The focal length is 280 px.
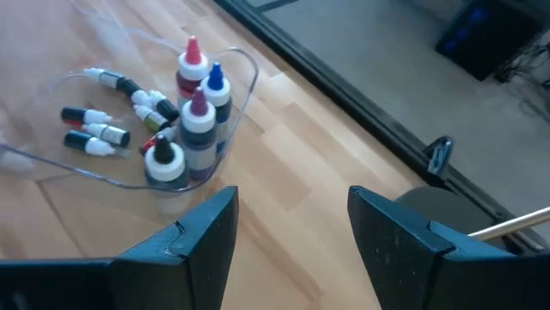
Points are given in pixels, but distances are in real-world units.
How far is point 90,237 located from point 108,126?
0.116m

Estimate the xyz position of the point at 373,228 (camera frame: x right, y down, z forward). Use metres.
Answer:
(0.031, 0.023, 0.085)

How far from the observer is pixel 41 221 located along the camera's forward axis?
0.254m

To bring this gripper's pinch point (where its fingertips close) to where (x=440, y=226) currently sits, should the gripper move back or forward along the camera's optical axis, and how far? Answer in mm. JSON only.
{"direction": "back", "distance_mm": 38}

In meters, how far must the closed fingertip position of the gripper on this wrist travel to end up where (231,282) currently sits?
0.192

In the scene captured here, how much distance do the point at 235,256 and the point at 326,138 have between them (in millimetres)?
200

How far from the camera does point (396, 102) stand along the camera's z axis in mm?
1879

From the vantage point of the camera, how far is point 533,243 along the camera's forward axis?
13.65 inches

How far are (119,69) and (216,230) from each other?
374 mm

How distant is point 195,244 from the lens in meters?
0.063

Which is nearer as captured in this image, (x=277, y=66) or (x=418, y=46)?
(x=277, y=66)

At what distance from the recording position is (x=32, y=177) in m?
0.272

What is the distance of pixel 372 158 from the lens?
1.270ft

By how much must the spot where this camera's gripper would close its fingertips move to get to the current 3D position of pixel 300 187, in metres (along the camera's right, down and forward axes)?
(0.021, 0.021, 0.226)

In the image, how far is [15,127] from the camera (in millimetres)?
295

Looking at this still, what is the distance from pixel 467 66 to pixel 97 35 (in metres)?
2.651

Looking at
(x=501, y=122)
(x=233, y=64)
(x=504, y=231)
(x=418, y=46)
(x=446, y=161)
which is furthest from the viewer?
(x=418, y=46)

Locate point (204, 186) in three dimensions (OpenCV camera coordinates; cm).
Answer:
(-7.6, 3.5, 30.9)

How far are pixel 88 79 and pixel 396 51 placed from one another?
7.714 feet

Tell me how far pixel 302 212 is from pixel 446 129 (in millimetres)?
1912

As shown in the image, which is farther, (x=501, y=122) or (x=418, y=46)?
(x=418, y=46)

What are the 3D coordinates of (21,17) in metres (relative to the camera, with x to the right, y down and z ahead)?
(-0.344, -0.186, 0.378)

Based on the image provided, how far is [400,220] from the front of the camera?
0.244 ft

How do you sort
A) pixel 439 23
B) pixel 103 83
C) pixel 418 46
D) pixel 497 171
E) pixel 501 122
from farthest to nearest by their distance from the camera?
pixel 439 23, pixel 418 46, pixel 501 122, pixel 497 171, pixel 103 83

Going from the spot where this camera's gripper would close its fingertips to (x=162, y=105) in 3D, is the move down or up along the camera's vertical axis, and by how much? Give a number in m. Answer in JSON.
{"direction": "up", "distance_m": 0.076}

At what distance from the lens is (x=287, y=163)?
13.79 inches

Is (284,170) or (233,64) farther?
(233,64)
